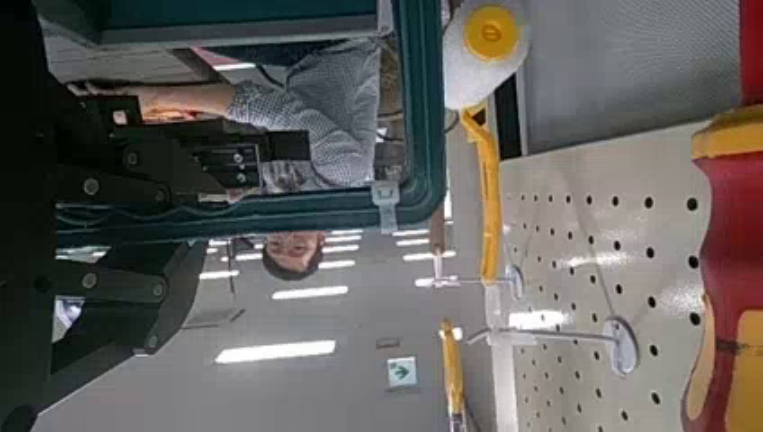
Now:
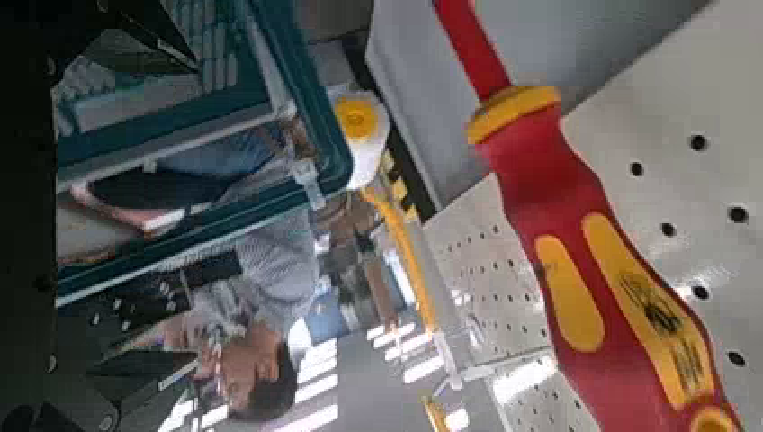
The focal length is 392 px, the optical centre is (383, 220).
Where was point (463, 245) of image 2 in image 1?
[540, 201]
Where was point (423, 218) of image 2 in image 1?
[504, 155]
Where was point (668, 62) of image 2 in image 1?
out of view
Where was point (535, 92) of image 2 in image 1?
moved
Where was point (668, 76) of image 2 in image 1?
out of view
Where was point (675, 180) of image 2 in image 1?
out of view
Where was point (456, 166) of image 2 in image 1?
[565, 111]
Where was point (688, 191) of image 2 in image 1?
out of view
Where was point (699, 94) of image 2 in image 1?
out of view
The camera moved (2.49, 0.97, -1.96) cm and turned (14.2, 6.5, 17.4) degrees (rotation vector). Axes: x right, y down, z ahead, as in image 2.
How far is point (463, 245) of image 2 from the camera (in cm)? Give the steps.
In image 1: (540, 201)
Lens distortion: small
With the camera's turn undone = (540, 201) rotated by (-14.2, -6.5, -17.4) degrees = (494, 258)
Shift in x = 494 - 463 = 31 px
Pixels from centre = 494 - 383 = 111 px
Depth = (focal length × move right - pixels from centre × move ahead) / shift = (392 × 2.49 - 111 × (-1.96)) / 31 = (976.08 - (-217.56)) / 31 = 1193.64 / 31 = 38.5 cm
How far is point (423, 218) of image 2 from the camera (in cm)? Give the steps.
In image 1: (504, 155)
Lens distortion: small
With the camera's turn undone = (504, 155) rotated by (-14.2, -6.5, -17.4) degrees = (446, 227)
Shift in x = 446 - 423 = 23 px
Pixels from centre = 446 - 383 = 63 px
Depth = (focal length × move right - pixels from centre × move ahead) / shift = (392 × 2.49 - 63 × (-1.96)) / 23 = (976.08 - (-123.48)) / 23 = 1099.56 / 23 = 47.8 cm
